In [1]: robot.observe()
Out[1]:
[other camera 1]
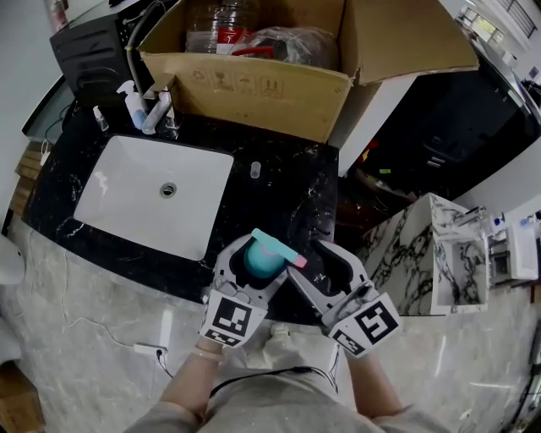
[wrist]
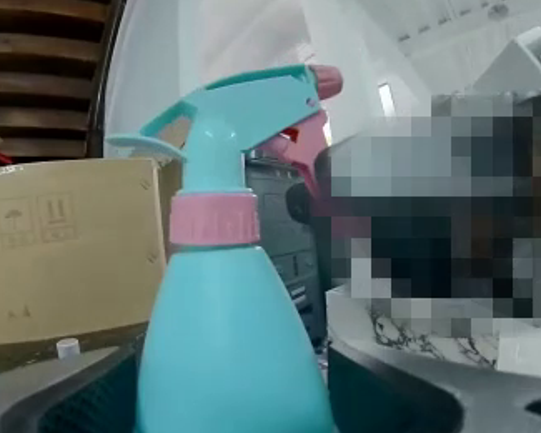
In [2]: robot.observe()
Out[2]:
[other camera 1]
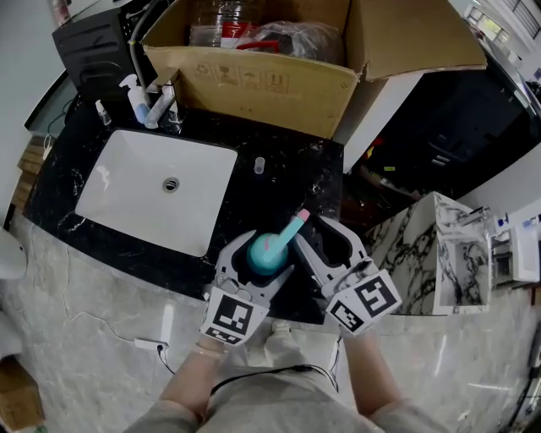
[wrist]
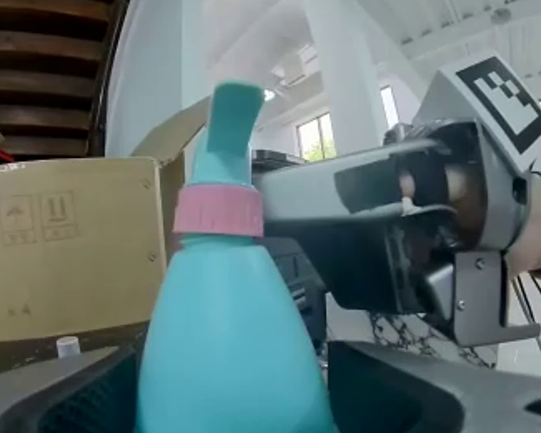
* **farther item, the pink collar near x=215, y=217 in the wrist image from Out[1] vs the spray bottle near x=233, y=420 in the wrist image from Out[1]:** The pink collar.
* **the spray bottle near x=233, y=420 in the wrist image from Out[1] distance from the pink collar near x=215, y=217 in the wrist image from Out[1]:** 0.054m.
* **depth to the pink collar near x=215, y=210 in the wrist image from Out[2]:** 0.074m.
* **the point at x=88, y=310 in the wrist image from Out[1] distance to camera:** 0.312m.
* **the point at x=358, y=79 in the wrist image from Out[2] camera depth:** 1.210m.
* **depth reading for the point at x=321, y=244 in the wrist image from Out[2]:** 0.151m.
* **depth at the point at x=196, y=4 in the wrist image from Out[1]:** 0.803m.
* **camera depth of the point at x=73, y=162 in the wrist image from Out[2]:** 0.295m.
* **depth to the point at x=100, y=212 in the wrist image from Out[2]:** 0.324m.
